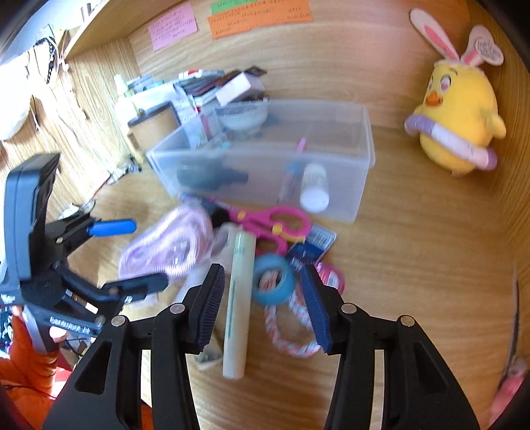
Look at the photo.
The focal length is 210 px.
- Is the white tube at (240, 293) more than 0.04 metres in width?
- No
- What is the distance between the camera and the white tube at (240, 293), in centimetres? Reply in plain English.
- The camera is separated from the white tube at (240, 293) by 13 centimetres.
